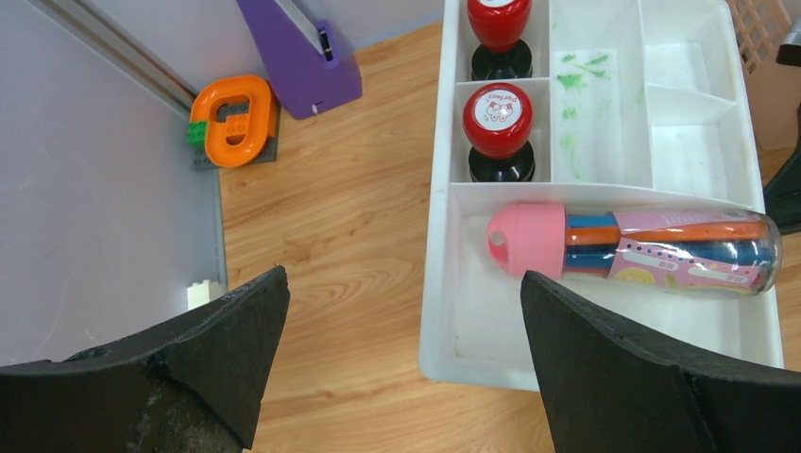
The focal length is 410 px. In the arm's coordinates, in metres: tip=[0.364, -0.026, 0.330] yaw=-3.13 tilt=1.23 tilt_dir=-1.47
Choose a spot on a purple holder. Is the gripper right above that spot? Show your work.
Purple holder: pixel (315, 80)
Going straight down, the gripper lands at: (433, 302)
Offset right in the image ≈ -0.182 m
Offset up in the image ≈ 0.316 m
Image right, in the arm's axes = (cos(yaw), sin(yaw)) = (cos(-3.13), sin(-3.13)) = (-1.000, -0.012)
Image up, in the arm's axes = (-sin(yaw), cos(yaw)) = (0.012, -1.000)
Move = offset right · image right + offset up · image up = -0.182 · (-1.000, -0.012) + 0.316 · (0.012, -1.000) = (0.186, -0.314) m
Goal = tip + move = (0.364, -0.026) + (0.186, -0.314) = (0.550, -0.340) m
Length of the move = √(0.186² + (-0.314)²) = 0.365 m
Lined up (within 0.02 m)? 0.365 ≥ 0.02, so no
